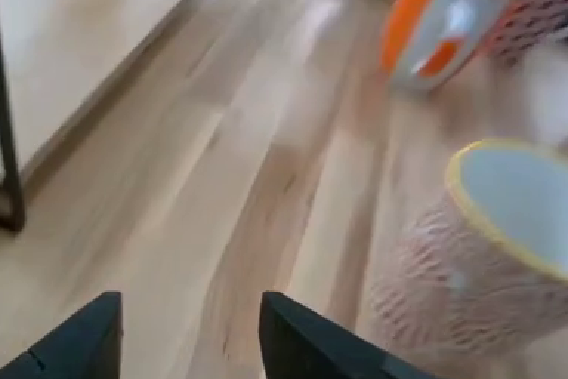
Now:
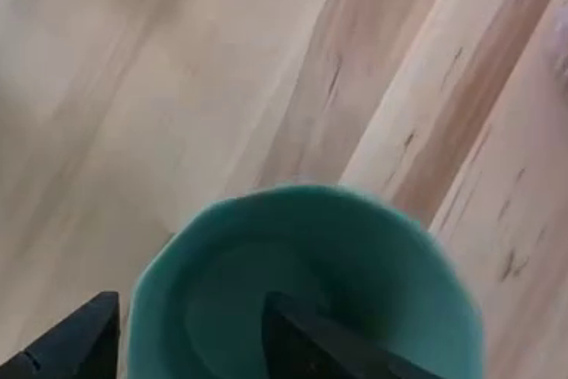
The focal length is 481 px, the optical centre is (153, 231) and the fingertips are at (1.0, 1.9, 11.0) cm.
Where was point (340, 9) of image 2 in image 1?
[221, 293]
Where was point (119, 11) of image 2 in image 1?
[42, 289]
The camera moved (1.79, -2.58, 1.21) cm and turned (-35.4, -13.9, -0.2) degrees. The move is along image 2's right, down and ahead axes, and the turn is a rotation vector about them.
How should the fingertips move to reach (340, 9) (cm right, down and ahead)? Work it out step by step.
Match in image 1: (221, 293)
Lens distortion: small
Without the rotation = (221, 293) rotated by (35.4, 13.9, 0.2) degrees = (369, -34)
Disparity in y = -34 − 9 = -43 px
Pixels from centre = -34 − 231 = -265 px
Depth = (focal length × move down − pixels from centre × move ahead) / disparity = (481 × (-2.58) − (-265) × 1.21) / (-43) = (-1240.98 − (-320.65)) / (-43) = -920.33 / (-43) = 21.4 cm
Right of the camera = (x − centre x) × depth / focal length = (340 − 153) × 21.4 / 481 = 8.3 cm
Down from the camera = (y − centre y) × depth / focal length = (9 − 231) × 21.4 / 481 = -9.9 cm
From the fingertips = (right, down, depth) − fingertips = (8.3, -9.9, 21.4) − (1.0, 1.9, 11.0) = (7.3, -11.8, 10.4) cm
Between the fingers? no
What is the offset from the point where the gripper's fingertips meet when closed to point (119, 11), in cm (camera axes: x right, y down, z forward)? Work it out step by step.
Match in image 1: (42, 289)
Lens distortion: small
Without the rotation = (42, 289) rotated by (35.4, 13.9, 0.2) degrees = (158, -29)
Disparity in y = -29 − 11 = -40 px
Pixels from centre = -29 − 231 = -260 px
Depth = (focal length × move down − pixels from centre × move ahead) / disparity = (481 × (-2.58) − (-260) × 1.21) / (-40) = (-1240.98 − (-314.6)) / (-40) = -926.38 / (-40) = 23.2 cm
Right of the camera = (x − centre x) × depth / focal length = (119 − 153) × 23.2 / 481 = -1.6 cm
Down from the camera = (y − centre y) × depth / focal length = (11 − 231) × 23.2 / 481 = -10.6 cm
From the fingertips = (right, down, depth) − fingertips = (-1.6, -10.6, 23.2) − (1.0, 1.9, 11.0) = (-2.6, -12.5, 12.2) cm
Between the fingers? no
